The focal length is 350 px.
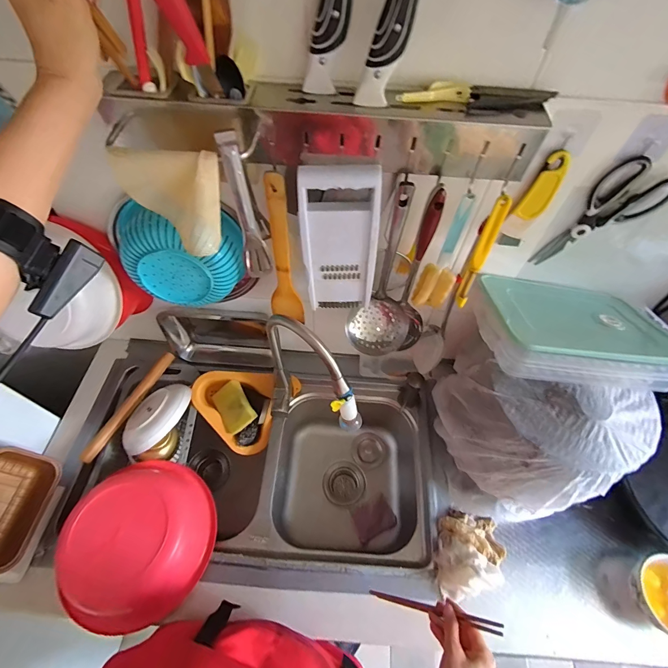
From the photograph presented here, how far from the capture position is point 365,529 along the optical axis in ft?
2.962

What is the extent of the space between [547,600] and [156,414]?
34.57 inches

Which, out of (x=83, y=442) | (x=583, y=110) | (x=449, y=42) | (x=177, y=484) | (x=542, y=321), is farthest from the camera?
(x=83, y=442)

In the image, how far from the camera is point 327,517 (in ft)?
3.093

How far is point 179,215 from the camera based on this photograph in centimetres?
41.9

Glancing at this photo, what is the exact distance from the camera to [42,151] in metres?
0.265

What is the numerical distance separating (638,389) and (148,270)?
33.54 inches

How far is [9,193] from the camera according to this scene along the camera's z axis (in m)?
0.257

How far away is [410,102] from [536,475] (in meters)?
0.610

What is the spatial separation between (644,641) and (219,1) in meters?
1.163

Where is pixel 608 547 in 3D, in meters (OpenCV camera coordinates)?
(0.570, 0.445, 0.726)

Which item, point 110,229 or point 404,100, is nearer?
point 404,100

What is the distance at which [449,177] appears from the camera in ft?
1.434

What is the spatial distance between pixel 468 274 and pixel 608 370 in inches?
11.06

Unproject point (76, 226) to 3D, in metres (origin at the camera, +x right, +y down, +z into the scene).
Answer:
(-0.483, -0.202, 0.655)

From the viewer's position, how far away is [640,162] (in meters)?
0.462

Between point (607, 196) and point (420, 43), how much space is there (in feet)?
1.150

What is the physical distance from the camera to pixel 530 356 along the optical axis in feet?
1.759

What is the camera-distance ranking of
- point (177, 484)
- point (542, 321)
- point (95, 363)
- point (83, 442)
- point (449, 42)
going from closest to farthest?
point (449, 42)
point (542, 321)
point (177, 484)
point (83, 442)
point (95, 363)

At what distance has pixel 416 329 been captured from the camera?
2.194 ft

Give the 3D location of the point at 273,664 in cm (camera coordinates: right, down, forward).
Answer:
(-7.1, 38.4, 40.6)

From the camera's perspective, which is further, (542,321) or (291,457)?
(291,457)

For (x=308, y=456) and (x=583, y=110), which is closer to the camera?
(x=583, y=110)
